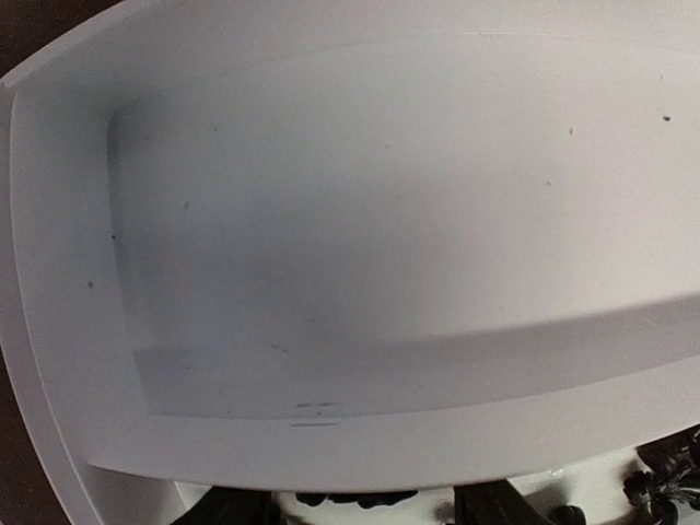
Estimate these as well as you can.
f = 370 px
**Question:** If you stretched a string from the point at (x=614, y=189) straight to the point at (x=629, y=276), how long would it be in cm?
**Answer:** 2.4 centimeters

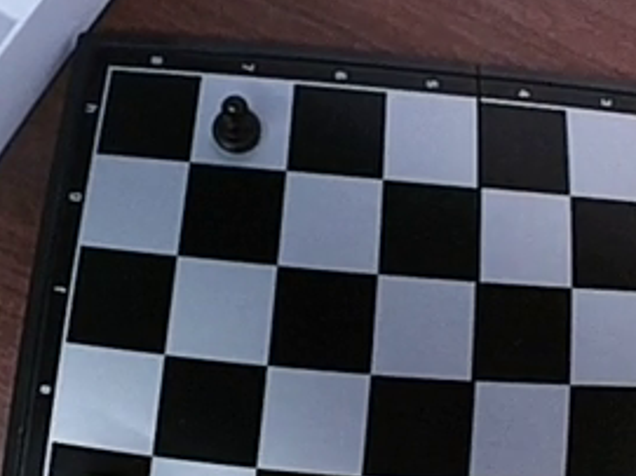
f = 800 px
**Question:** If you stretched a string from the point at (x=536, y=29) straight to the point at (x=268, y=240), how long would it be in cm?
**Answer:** 13.7 centimeters

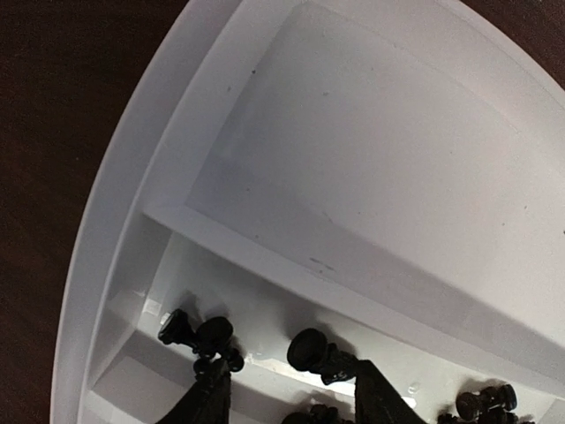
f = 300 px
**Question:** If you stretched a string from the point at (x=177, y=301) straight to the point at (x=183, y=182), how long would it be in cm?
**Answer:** 5.0 centimeters

